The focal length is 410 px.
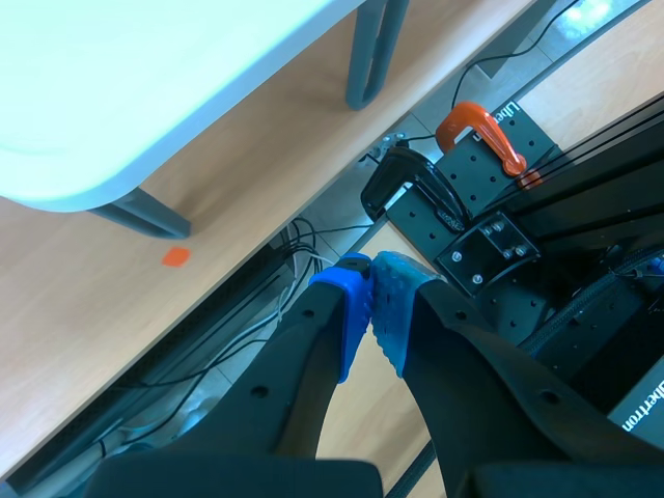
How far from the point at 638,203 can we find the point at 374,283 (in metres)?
0.207

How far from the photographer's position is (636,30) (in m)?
0.467

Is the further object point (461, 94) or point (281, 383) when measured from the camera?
point (461, 94)

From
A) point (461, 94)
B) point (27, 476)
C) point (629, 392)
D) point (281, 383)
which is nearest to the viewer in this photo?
point (281, 383)

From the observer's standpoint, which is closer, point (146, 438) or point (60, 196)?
point (60, 196)

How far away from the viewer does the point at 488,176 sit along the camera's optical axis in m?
0.428

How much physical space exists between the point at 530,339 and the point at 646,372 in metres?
0.095

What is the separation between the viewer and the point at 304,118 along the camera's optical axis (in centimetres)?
44.3

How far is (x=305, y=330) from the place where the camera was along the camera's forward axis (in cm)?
8.5

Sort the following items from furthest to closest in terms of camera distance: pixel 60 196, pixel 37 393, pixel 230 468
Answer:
pixel 37 393 → pixel 60 196 → pixel 230 468

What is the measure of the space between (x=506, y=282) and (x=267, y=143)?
0.289 meters

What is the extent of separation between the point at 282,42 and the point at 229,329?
1.905 feet

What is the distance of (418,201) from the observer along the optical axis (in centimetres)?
41.8

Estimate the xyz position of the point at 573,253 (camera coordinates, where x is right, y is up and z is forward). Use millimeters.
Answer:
(195, 3, 331)

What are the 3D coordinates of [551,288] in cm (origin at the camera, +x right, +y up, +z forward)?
(21.8, -3.2, 40.9)

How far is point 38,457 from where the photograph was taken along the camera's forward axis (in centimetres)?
52.3

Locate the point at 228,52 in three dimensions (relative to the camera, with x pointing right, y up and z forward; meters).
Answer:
(-0.056, 0.109, 0.214)

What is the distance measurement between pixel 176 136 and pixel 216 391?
970 millimetres

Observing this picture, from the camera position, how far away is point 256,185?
0.434 meters

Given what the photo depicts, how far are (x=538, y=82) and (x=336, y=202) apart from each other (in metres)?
0.631

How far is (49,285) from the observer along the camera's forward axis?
1.345ft

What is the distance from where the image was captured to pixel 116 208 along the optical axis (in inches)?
11.16
